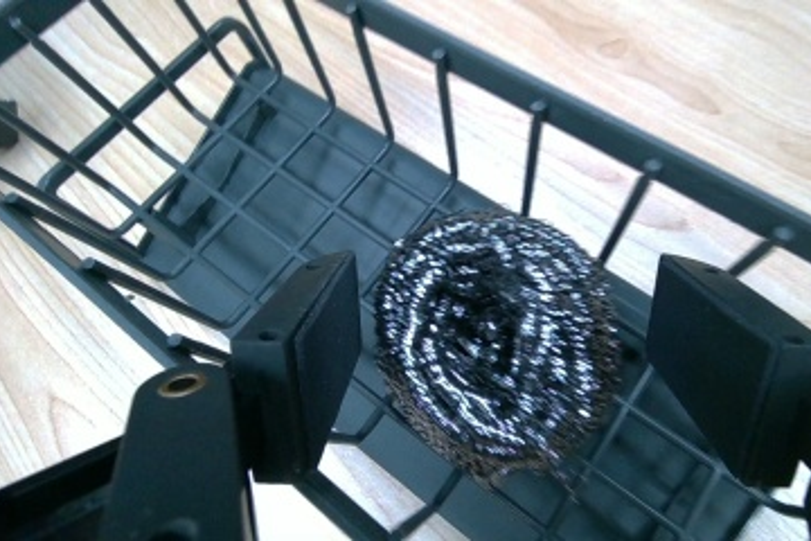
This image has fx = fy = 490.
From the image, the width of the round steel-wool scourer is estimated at 4.7 centimeters.
